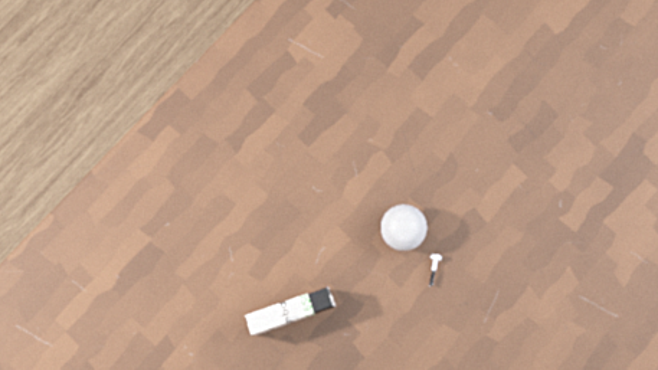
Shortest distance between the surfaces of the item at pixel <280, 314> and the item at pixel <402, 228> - 6.4 cm
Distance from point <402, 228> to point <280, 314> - 12.7 cm
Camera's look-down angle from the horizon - 81°
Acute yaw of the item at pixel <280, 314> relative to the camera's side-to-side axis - 19°
